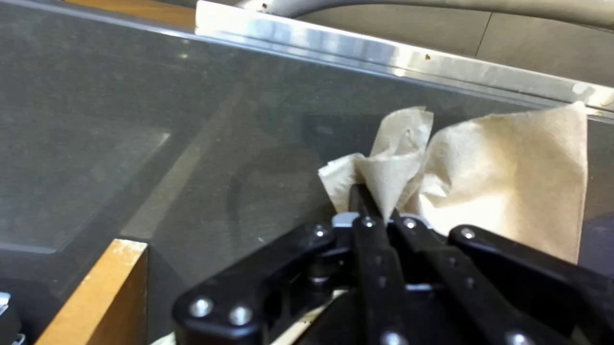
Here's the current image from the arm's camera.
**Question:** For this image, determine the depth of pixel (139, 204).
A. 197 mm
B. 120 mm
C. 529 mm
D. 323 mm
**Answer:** A

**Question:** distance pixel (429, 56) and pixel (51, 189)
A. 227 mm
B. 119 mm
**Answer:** A

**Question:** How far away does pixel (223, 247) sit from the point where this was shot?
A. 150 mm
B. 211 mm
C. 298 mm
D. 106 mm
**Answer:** B

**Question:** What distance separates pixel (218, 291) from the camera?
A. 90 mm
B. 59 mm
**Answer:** A

